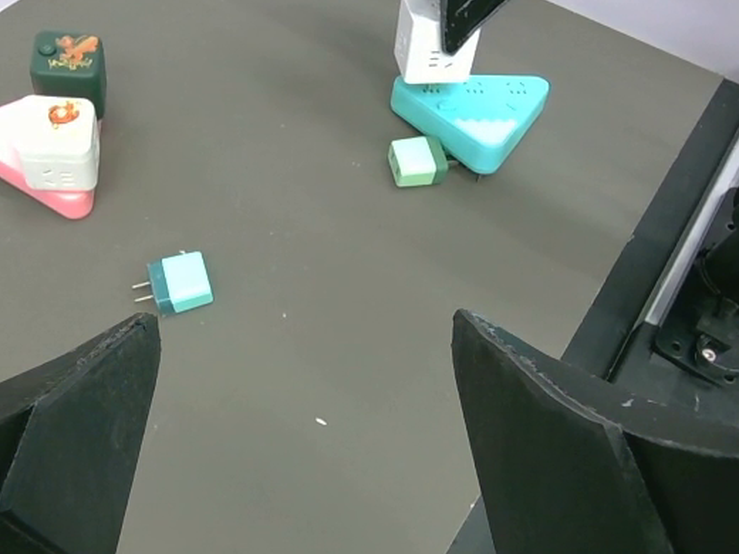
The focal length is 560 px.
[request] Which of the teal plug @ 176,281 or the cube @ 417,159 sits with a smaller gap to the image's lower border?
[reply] the teal plug
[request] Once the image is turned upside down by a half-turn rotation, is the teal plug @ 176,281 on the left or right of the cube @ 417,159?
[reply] right
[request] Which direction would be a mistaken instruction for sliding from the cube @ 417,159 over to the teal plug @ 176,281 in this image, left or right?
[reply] right
